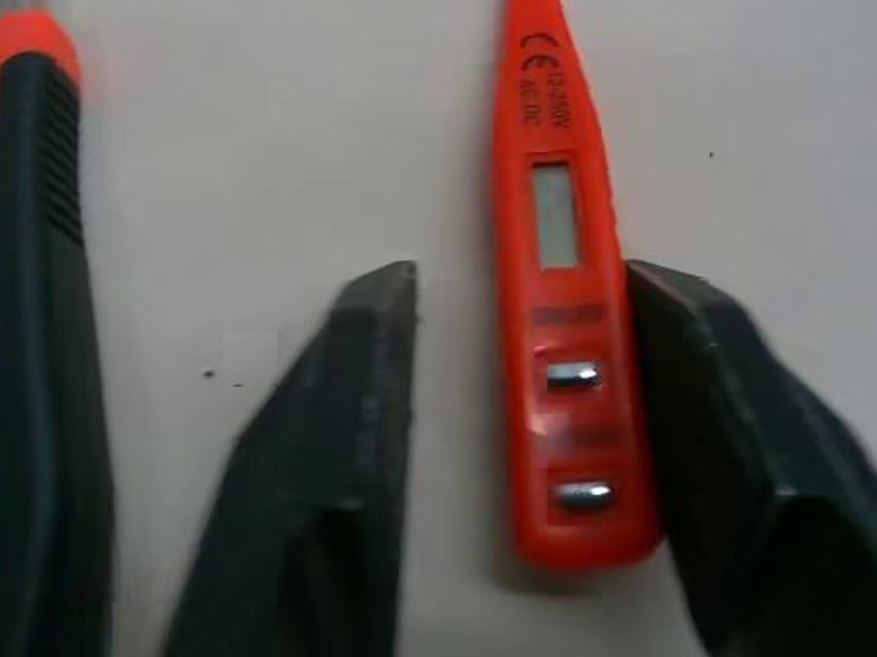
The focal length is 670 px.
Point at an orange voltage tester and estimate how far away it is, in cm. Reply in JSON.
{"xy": [585, 514], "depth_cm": 8.0}
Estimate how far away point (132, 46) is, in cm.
12.6
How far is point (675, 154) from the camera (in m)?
0.110
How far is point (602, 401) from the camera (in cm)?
8.4
